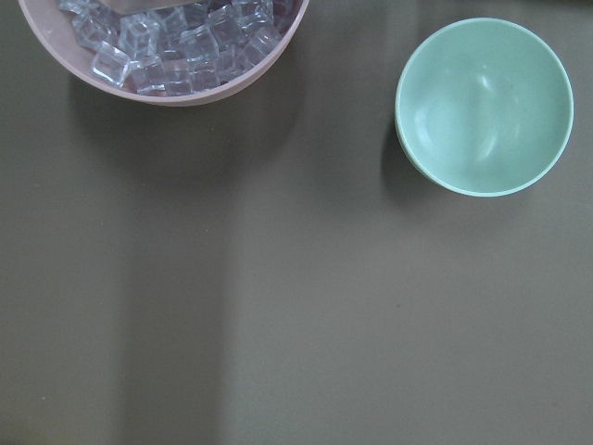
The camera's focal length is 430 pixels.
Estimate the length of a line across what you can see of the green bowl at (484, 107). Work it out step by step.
Real size ~ 13.8 cm
Edge pixels: (394, 107), (573, 107)
Size in the image = 573 - 394 = 179 px
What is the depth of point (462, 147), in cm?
37.0
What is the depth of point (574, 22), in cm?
38.1
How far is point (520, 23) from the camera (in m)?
0.380
